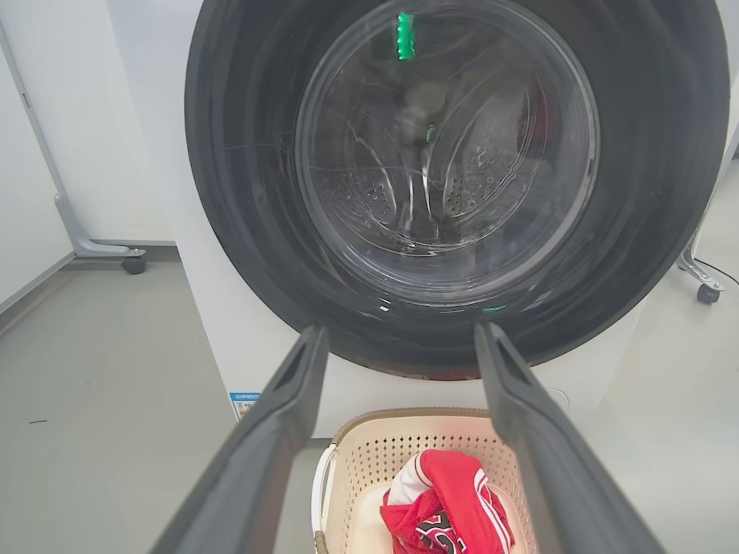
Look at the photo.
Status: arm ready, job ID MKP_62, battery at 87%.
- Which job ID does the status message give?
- The job ID is MKP_62.
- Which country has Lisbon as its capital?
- Portugal
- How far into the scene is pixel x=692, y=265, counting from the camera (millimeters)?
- 961 mm
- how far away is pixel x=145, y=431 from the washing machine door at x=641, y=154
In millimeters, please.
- 759 mm
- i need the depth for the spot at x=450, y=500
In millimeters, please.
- 384 mm
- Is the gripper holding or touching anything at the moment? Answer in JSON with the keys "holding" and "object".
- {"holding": false, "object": null}
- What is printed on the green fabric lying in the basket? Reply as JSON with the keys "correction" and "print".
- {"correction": "The fabric in the basket is red, not green.", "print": "black and white markings"}
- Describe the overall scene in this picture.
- A white front-loading washing machine with a large dark round door stands on a pale grey floor. In front of it is a cream perforated basket with a piece of red, white and black clothing inside. Two grey gripper fingers reach in from the bottom of the view, and white panels on wheeled feet stand nearby.
